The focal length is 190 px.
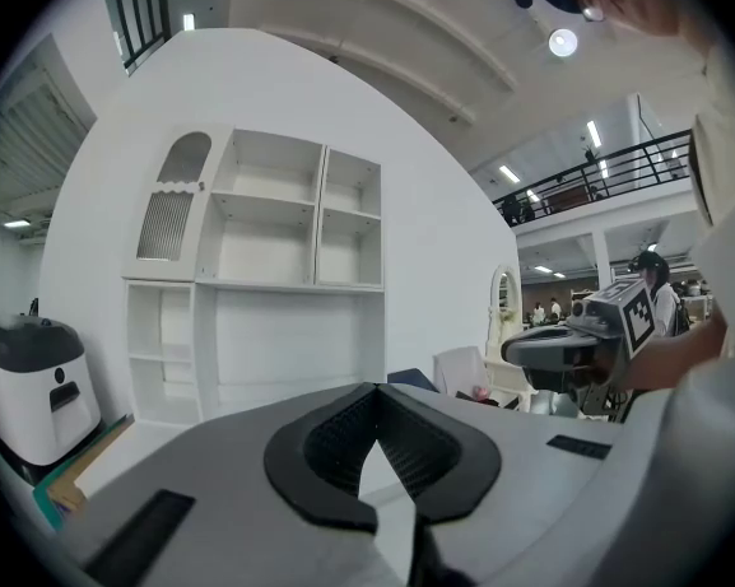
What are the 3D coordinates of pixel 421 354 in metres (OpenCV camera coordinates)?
(0.346, 0.401, 1.194)

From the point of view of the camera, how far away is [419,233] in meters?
1.235

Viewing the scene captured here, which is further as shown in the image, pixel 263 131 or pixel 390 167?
pixel 390 167

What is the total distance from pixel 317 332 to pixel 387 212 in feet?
2.708

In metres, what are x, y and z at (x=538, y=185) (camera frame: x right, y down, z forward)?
(3.714, -2.347, 2.937)

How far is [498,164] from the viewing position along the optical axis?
378.1cm

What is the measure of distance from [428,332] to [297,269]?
0.899 metres

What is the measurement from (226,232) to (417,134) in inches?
65.95

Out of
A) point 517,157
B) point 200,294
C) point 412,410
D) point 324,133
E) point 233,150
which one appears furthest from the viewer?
point 517,157

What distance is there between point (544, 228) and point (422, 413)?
4.710m

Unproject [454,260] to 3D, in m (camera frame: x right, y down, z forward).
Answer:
(0.665, -0.253, 1.376)

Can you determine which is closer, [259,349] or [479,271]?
[259,349]

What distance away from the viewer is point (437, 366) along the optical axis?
121.8 cm

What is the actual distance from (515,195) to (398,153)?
4.208 metres

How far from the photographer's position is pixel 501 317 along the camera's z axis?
5.076 feet

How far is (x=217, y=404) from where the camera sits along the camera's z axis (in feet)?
2.131

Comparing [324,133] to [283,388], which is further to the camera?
[324,133]

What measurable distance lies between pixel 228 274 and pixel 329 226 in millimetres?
525

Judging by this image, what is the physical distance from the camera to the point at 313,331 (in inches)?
36.51

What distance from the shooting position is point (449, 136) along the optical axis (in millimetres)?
4035

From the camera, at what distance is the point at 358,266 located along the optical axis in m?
1.036

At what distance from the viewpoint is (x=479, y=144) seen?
3.679m

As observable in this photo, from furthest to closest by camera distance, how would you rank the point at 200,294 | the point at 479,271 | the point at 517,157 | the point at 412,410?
the point at 517,157 → the point at 479,271 → the point at 200,294 → the point at 412,410
